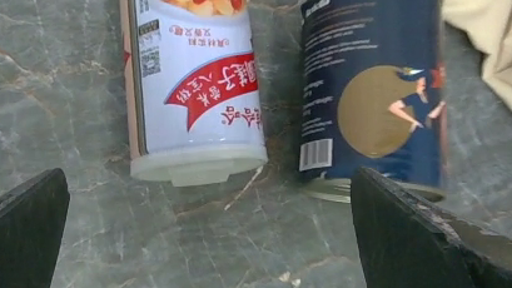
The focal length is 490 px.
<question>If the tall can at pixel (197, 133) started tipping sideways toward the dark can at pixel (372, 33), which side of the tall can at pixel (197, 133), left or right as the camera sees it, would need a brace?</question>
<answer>right</answer>
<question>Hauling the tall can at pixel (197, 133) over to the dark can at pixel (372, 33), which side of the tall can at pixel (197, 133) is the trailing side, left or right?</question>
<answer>left</answer>
